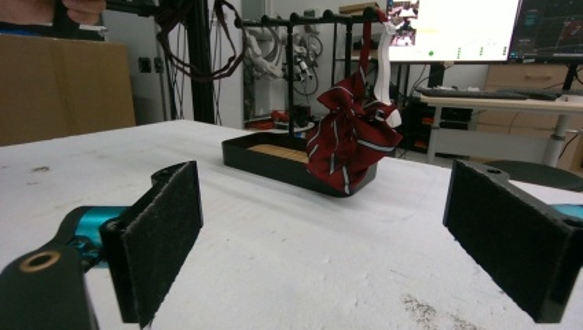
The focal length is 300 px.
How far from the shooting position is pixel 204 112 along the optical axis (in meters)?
1.49

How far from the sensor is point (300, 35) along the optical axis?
3.10 metres

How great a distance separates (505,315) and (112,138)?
0.61 meters

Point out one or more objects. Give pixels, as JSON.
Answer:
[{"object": "rack", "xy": [292, 44]}]

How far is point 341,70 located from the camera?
3.23m

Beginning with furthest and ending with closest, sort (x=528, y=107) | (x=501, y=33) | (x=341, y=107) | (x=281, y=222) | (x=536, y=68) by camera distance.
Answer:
(x=536, y=68), (x=501, y=33), (x=528, y=107), (x=341, y=107), (x=281, y=222)

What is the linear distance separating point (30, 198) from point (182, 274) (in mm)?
223

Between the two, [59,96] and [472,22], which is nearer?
[472,22]

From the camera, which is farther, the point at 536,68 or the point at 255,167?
the point at 536,68

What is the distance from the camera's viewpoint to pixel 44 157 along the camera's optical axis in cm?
43.4

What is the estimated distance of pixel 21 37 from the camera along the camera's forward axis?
143.7 centimetres

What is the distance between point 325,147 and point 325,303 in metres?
0.21

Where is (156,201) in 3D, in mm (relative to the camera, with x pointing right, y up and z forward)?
(-31, -9, 69)

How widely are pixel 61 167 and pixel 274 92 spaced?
2.85 metres

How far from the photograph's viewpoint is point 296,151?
44.3cm

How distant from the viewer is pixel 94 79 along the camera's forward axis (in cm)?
171.1

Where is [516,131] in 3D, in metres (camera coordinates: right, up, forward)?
(1.547, 0.228, 2.041)

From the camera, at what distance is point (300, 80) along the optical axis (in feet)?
9.62
